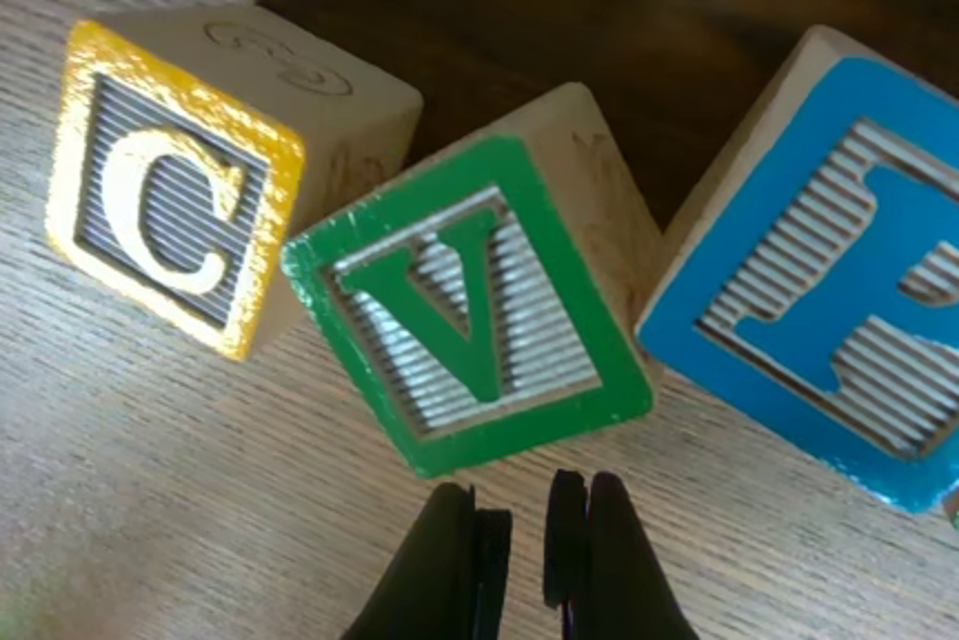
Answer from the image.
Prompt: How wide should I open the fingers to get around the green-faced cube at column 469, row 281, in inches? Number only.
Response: 1.5

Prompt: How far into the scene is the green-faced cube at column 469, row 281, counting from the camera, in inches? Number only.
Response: 2.8

